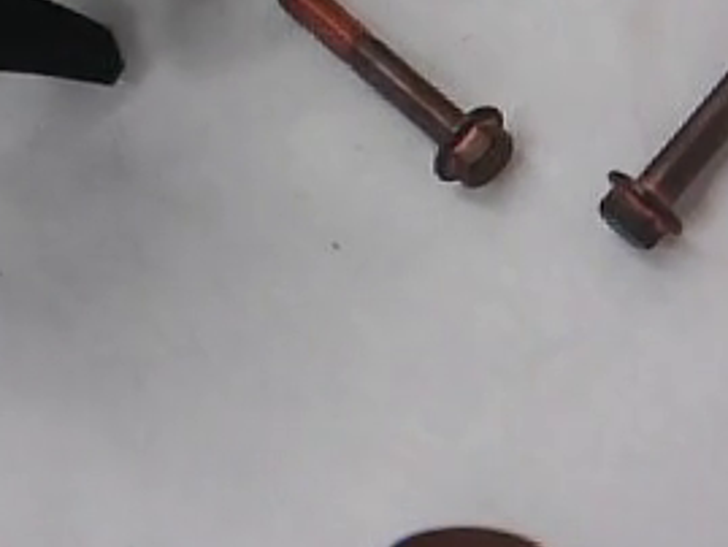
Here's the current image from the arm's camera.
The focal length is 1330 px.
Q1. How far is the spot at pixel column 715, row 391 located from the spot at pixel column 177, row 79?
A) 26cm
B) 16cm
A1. B

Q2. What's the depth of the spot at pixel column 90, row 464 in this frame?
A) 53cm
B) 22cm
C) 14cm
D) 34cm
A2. D

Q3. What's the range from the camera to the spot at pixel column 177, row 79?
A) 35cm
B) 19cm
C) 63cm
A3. A

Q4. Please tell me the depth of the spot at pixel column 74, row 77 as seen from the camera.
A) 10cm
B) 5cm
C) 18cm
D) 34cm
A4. D

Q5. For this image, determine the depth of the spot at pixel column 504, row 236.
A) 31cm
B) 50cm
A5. A

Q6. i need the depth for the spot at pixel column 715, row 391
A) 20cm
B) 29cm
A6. B

